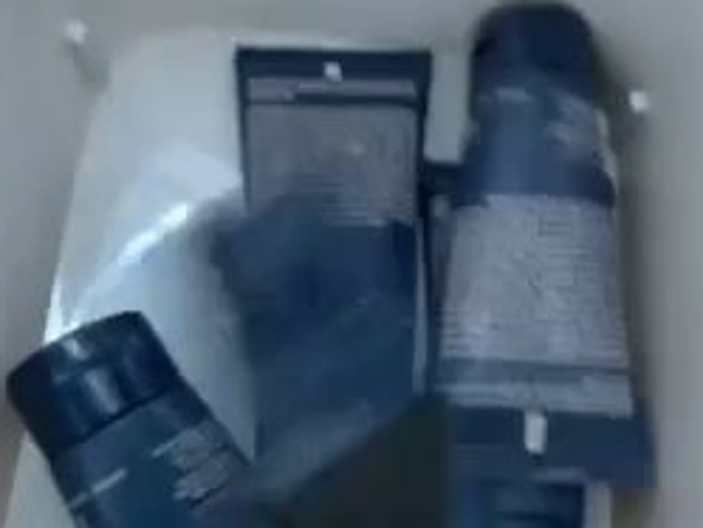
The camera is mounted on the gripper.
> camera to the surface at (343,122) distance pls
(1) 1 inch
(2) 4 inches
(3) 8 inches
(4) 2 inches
3
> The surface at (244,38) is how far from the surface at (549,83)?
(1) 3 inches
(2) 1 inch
1
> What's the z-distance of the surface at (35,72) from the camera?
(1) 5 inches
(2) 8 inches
2
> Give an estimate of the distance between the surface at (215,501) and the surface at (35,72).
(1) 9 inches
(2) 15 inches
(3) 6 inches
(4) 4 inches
4
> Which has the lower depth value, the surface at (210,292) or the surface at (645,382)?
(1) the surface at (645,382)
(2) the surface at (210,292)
1
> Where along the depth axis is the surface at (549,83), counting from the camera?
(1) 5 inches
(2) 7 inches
2
